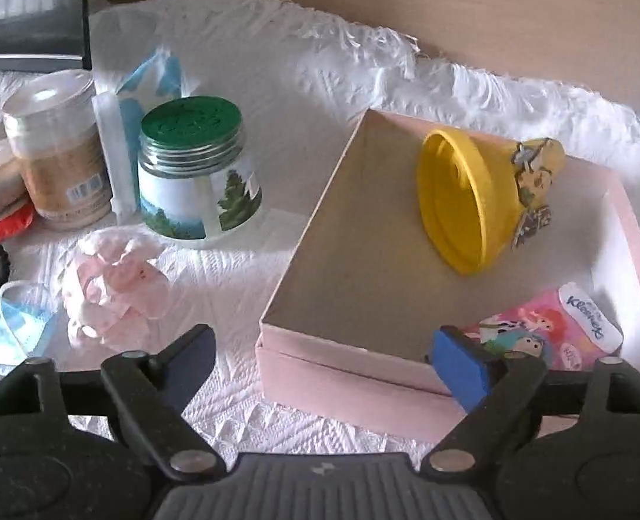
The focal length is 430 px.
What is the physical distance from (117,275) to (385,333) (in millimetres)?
151

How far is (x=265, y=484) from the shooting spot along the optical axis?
0.054 m

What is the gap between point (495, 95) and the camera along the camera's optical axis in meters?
0.336

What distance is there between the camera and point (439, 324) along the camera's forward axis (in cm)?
25.4

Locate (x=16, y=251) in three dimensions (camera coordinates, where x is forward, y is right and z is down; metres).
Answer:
(0.272, -0.227, -0.002)

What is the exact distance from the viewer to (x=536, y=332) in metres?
0.212

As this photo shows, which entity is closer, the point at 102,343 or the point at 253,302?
the point at 102,343

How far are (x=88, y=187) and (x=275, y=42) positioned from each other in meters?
0.195

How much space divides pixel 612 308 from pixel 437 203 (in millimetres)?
143

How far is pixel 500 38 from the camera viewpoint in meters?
0.321

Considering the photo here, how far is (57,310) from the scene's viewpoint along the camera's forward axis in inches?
9.55

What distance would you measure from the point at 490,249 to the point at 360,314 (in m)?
0.085

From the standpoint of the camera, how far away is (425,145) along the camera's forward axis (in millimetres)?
291

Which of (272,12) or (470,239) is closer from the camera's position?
(470,239)

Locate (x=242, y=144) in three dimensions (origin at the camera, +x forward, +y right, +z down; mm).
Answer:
(259, -48, -70)

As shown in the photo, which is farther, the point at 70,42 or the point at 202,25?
the point at 202,25

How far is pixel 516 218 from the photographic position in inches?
9.53

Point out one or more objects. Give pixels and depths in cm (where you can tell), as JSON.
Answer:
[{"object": "green-lidded glass jar", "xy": [193, 178]}, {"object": "scrunchie", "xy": [114, 296], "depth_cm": 20.2}, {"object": "yellow collapsible cup", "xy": [470, 199]}, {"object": "pink box", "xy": [317, 360], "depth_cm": 17.4}, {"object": "Kleenex tissue pack", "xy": [552, 331], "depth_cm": 21.1}, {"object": "clear tan-filled jar", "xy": [58, 152]}]
